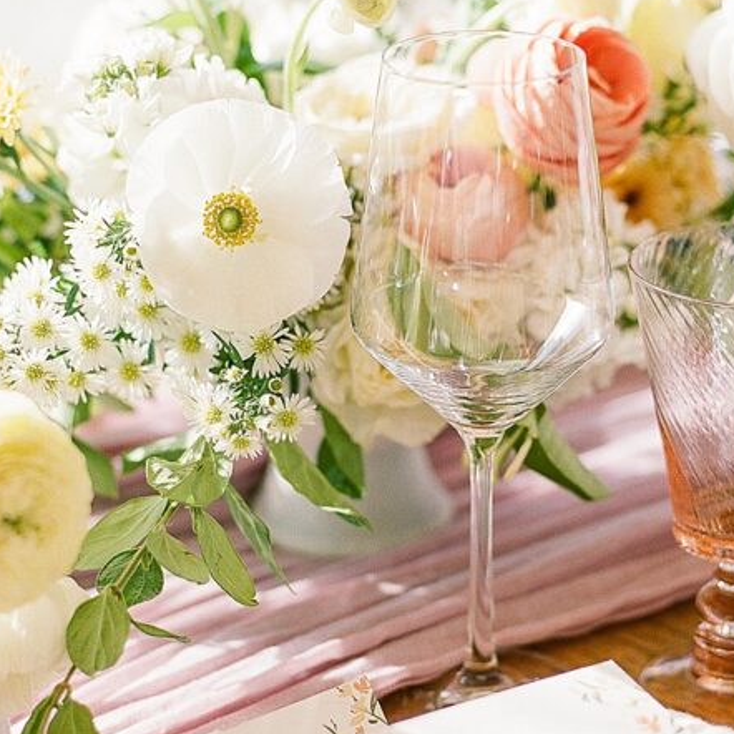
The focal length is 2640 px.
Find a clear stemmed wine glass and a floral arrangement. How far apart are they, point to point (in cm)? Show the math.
Clear stemmed wine glass: pixel (482, 256), depth: about 84.0 cm
Floral arrangement: pixel (160, 291), depth: about 85.2 cm
Difference in the image plane: about 10.5 cm
Depth difference = 85.2 - 84.0 = 1.2 cm
Distance = sqrt(difference in the image plane^2 + depth difference^2) = sqrt(10.5^2 + 1.2^2) = 10.6 cm
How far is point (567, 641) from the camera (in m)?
0.974
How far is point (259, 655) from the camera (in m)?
0.939
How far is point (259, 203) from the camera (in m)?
0.841
